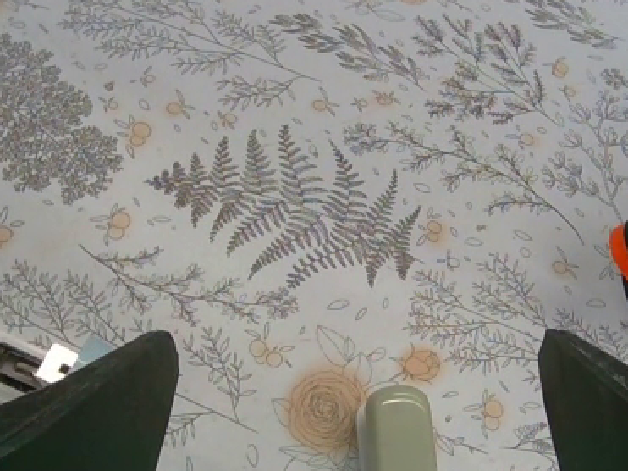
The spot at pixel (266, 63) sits 430 mm from the camera.
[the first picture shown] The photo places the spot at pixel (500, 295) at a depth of 373 mm.
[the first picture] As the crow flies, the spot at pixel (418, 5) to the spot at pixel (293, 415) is 293 mm.
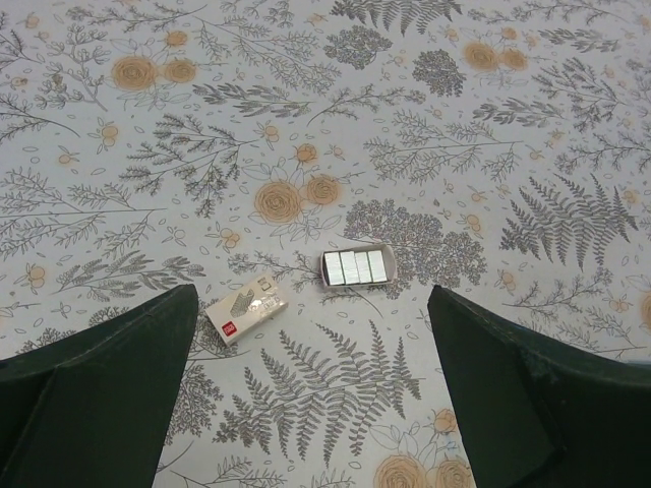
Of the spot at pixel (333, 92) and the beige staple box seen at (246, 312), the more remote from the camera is the spot at pixel (333, 92).
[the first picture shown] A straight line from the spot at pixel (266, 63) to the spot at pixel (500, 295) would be 206 mm long.
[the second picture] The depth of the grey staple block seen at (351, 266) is 322 mm.
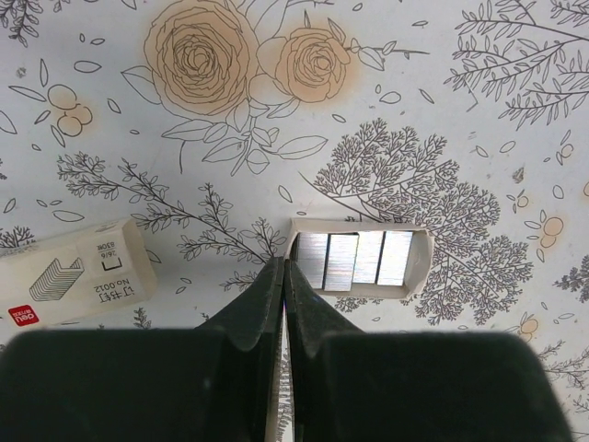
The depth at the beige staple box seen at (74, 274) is 132 mm.
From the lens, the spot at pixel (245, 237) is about 156 mm away.
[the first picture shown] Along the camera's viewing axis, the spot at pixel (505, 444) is 337 mm out.
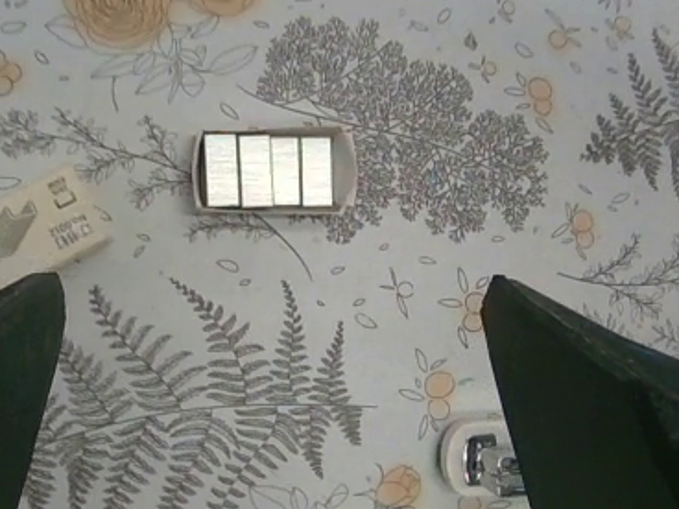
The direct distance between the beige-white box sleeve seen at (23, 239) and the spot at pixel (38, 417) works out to 120 mm.
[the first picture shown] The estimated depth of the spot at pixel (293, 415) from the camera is 336 mm.
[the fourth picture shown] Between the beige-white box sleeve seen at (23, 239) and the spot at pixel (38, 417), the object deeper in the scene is the beige-white box sleeve seen at (23, 239).
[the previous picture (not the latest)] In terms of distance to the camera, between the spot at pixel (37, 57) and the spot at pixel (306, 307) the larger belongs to the spot at pixel (37, 57).
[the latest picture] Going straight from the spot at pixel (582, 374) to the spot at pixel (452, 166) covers 203 mm.
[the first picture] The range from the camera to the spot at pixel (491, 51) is 451 mm.
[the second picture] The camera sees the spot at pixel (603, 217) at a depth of 390 mm.
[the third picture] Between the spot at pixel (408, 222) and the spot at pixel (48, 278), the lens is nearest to the spot at pixel (48, 278).
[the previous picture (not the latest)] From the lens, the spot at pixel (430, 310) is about 184 mm away.
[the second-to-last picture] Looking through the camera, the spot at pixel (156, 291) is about 160 mm away.
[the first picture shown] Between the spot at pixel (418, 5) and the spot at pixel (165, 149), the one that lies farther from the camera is the spot at pixel (418, 5).
